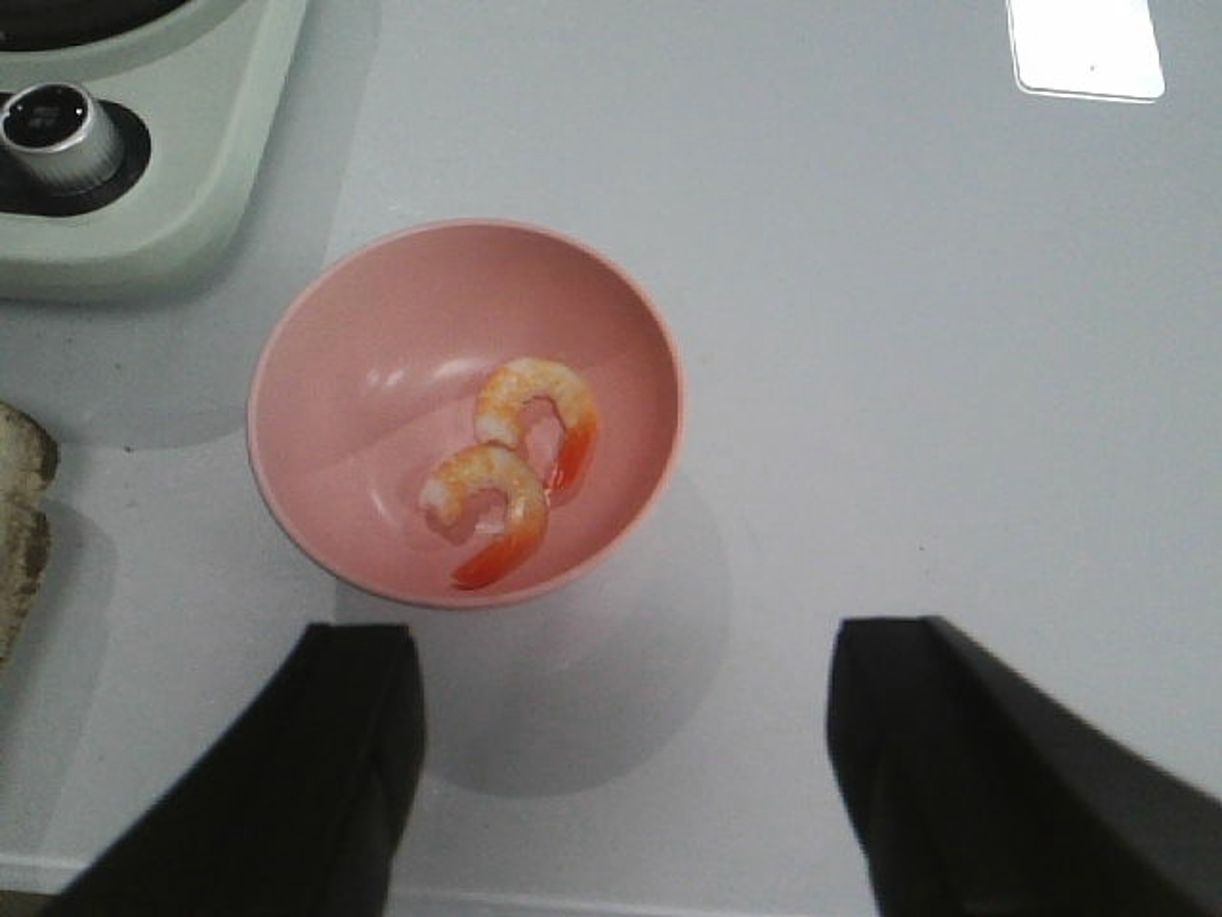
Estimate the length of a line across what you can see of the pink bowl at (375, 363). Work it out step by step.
Real span: about 13.2 cm
Edge pixels: (249, 413), (682, 413)
Span in the image = 682 - 249 = 433 px
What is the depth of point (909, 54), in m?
0.438
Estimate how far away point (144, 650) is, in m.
0.317
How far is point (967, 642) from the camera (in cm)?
10.4
